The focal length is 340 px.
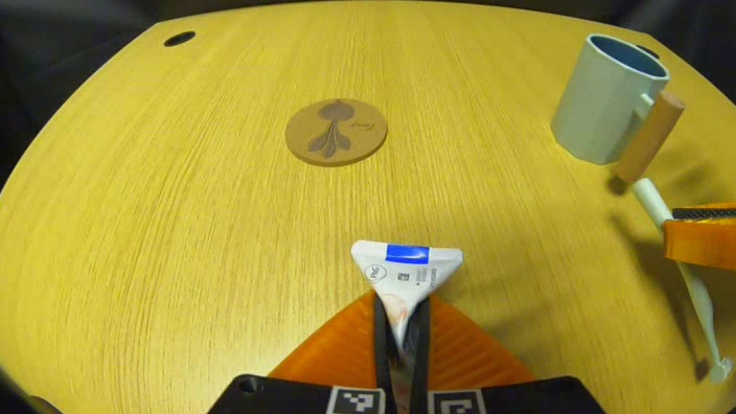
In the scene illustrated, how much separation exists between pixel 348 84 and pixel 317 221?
0.560 ft

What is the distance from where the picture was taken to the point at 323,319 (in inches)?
6.63

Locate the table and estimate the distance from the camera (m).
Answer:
[178,198], 0.219 m

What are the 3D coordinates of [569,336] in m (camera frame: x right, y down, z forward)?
(0.108, 0.088, 0.151)

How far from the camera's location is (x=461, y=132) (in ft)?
0.830

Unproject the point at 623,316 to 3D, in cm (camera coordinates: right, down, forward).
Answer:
(15.1, 8.5, 15.2)

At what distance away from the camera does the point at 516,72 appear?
0.311 m

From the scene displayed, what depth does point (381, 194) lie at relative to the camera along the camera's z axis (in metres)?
0.217

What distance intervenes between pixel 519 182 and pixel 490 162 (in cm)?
2.7

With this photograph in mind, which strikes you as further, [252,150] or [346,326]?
[252,150]

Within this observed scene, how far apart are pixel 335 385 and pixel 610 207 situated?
0.227m

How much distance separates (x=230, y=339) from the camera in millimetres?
160

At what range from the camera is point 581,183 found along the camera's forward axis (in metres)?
0.216

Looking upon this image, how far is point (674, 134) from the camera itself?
246 mm

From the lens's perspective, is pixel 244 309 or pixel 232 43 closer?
pixel 244 309

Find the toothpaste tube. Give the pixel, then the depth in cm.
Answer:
(406, 274), 14.0 cm

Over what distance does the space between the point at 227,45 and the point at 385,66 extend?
23.2 centimetres

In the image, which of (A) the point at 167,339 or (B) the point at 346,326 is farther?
(A) the point at 167,339

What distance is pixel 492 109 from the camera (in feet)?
0.889
